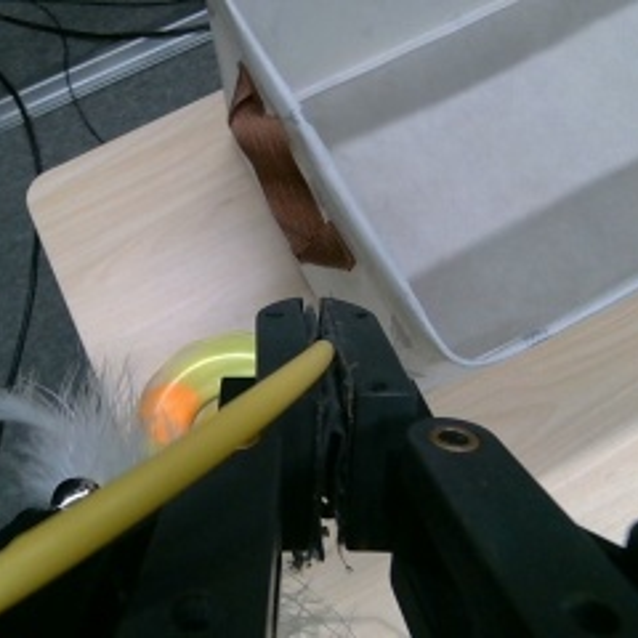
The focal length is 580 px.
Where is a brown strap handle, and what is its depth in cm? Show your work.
Location: (283, 179)
Endpoints: (235, 91), (328, 265)
Size in pixels = sqrt((328 - 235)**2 + (265 - 91)**2) = 197 px
Physical size ~ 10.9 cm
Distance from the camera = focal length * physical size / size in pixels = 580 * 10.9 / 197 = 32.1 cm
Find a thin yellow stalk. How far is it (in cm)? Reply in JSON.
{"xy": [229, 424], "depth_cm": 7.1}
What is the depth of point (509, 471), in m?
0.067
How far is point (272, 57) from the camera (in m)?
0.438
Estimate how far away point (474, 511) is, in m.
0.060
